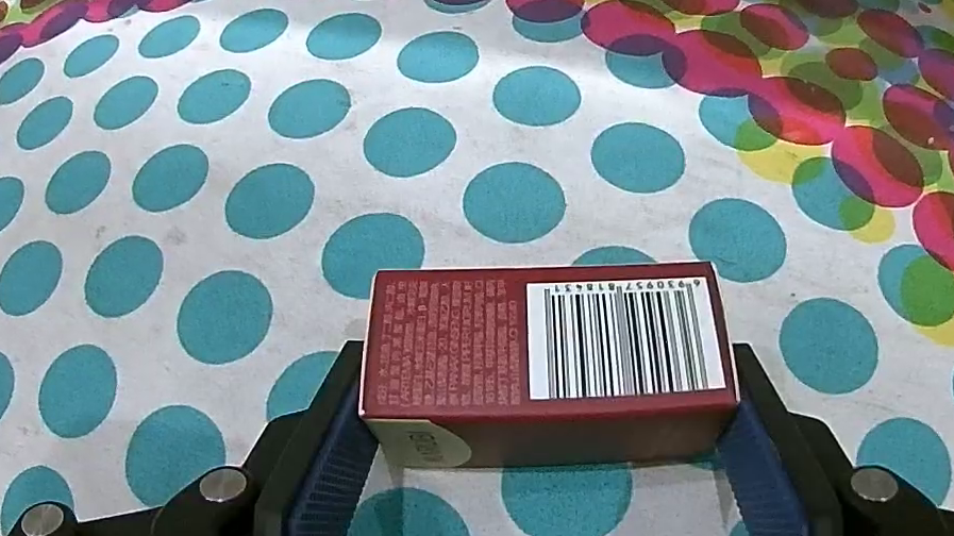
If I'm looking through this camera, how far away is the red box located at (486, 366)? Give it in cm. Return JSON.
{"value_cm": 10.3}
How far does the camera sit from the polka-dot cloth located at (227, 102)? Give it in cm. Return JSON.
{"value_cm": 18.2}
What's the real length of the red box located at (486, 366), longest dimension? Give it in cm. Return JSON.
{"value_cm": 6.2}
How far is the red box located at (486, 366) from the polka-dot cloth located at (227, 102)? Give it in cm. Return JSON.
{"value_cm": 13.0}
